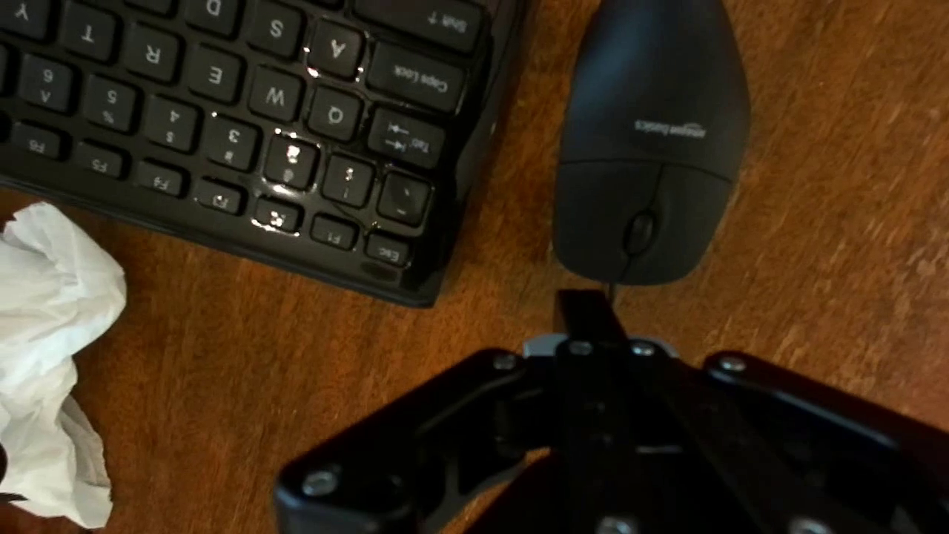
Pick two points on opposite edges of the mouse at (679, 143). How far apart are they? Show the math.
True size ~ 6.0 cm
Edge pixels: (563, 129), (744, 151)
Size in the image = sqrt((744 - 563)**2 + (151 - 129)**2) = 182 px
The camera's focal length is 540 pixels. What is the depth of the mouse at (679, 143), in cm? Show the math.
Distance = focal length * true size / size in the image = 540 * 6.0 / 182 = 17.8 cm
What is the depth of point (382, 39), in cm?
16.8
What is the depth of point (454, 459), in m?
0.11
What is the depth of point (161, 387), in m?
0.23
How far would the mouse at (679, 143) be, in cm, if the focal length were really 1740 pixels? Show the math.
Distance = focal length * true size / size in the image = 1740 * 6.0 / 182 = 57.4 cm
